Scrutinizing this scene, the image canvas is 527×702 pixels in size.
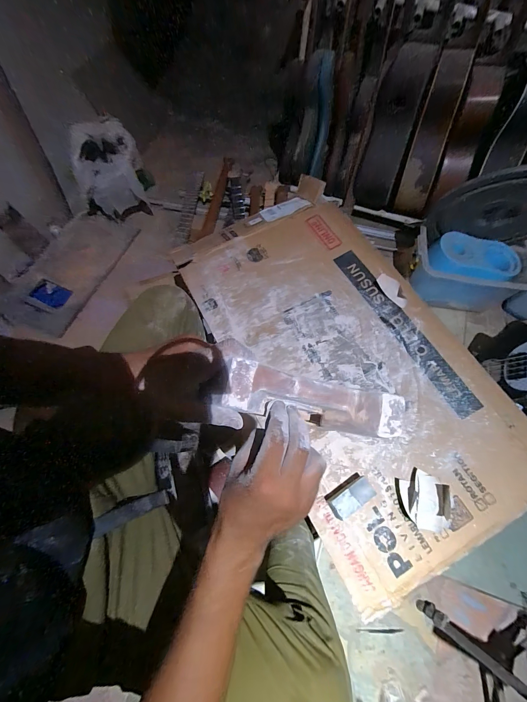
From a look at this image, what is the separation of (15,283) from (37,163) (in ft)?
1.665

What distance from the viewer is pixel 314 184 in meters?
0.895

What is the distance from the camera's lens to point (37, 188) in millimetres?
1207

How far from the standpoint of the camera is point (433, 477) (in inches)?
22.85

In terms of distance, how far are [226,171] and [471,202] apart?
3.255 feet

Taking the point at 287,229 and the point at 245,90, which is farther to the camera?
the point at 245,90

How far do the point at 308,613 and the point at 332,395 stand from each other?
42.2 cm

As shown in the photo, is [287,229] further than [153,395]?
Yes

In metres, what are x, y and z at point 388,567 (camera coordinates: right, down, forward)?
(0.237, 0.409, 0.536)

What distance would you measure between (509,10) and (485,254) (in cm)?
70.5

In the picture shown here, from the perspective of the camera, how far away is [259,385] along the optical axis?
9.92 inches

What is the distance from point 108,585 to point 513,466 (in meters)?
0.765

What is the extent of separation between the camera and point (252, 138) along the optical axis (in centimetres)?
137.4

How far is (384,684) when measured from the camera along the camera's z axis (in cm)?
79.5

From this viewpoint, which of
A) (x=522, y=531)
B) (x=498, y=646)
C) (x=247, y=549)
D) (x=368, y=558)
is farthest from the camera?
(x=522, y=531)

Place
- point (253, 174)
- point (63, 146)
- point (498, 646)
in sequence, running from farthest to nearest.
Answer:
point (253, 174) > point (63, 146) > point (498, 646)

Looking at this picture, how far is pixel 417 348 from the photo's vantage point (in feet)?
2.267

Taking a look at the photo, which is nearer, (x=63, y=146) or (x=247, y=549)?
(x=247, y=549)

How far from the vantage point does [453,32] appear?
90.1cm

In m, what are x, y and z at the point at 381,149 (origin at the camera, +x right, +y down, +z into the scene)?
(0.491, -0.836, 1.174)

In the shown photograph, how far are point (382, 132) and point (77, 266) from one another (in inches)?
54.51

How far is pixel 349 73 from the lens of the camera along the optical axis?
106.6 centimetres

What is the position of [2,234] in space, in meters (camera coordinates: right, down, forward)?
(-1.008, -0.452, 1.094)
